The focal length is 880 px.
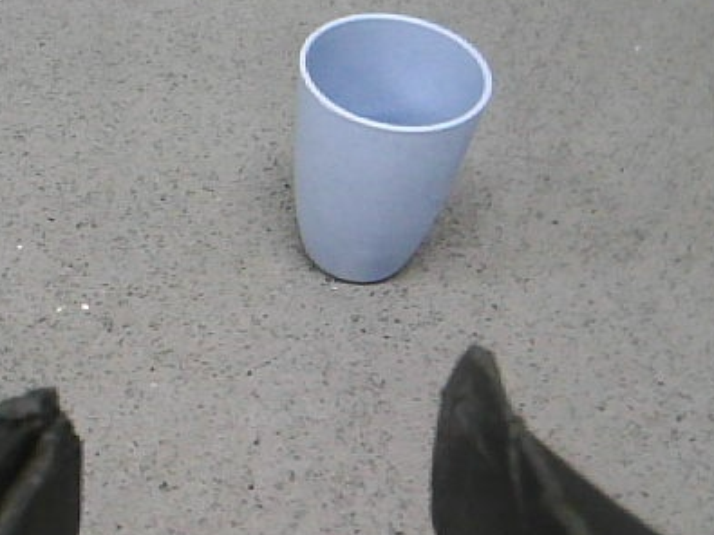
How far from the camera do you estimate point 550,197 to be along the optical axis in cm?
48.4

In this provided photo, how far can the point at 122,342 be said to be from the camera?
0.378 m

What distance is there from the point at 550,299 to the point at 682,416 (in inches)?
3.02

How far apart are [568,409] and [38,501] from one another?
325mm

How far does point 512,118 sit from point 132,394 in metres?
0.283

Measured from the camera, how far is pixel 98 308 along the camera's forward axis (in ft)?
1.276

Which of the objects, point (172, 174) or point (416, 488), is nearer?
point (416, 488)

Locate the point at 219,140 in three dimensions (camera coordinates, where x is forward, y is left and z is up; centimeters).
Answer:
(47.7, 7.5, 6.9)

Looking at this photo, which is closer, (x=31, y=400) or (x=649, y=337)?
(x=31, y=400)

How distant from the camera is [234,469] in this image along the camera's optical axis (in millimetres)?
348

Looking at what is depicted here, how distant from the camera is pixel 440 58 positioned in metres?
0.391

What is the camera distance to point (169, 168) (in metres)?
0.456

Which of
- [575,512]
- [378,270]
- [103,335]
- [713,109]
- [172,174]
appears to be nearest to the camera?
[575,512]

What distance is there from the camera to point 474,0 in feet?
2.001

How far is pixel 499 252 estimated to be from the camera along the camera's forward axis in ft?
1.480

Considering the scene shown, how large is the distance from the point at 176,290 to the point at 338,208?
88 mm

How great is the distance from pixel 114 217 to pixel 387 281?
0.137 metres

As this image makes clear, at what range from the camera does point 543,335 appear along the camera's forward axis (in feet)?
1.372

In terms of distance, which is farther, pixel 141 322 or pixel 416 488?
pixel 141 322

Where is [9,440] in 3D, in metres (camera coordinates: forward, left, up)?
(0.094, 0.038, -0.019)

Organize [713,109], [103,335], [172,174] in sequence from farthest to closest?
[713,109]
[172,174]
[103,335]

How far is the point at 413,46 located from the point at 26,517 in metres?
0.332

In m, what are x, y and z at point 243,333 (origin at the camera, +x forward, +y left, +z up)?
(0.393, 0.051, -0.029)
